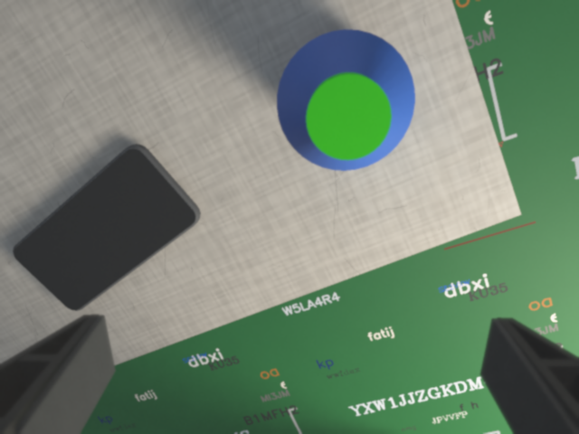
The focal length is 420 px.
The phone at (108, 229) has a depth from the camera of 0.320 m.
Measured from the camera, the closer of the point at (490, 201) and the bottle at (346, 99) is the bottle at (346, 99).
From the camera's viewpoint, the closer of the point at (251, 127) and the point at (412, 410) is the point at (251, 127).
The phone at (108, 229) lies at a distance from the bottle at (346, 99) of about 0.239 m.
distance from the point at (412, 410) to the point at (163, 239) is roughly 0.259 m
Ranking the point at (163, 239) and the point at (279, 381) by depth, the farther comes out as the point at (279, 381).
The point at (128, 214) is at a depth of 0.314 m.
